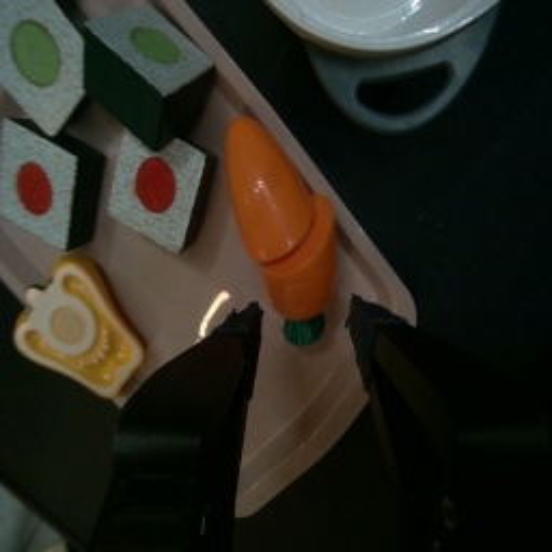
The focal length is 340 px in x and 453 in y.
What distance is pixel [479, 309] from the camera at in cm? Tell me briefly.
The camera is separated from pixel [479, 309] by 17.3 centimetres.
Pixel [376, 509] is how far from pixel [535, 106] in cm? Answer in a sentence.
Pixel [376, 509] lies at a distance from pixel [535, 106] of about 18.6 centimetres.
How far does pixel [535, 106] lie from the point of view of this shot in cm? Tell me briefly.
Pixel [535, 106] lies at roughly 15.1 centimetres from the camera.
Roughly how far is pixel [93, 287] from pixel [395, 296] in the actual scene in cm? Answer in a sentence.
In the real scene, pixel [93, 287] and pixel [395, 296] are separated by 15.6 centimetres, point to point.
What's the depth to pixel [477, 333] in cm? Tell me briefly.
The distance from the camera to pixel [477, 333] is 17.5 centimetres.
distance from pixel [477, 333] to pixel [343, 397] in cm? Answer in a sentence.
The real-world distance between pixel [477, 333] and pixel [343, 397] is approximately 7.4 centimetres.
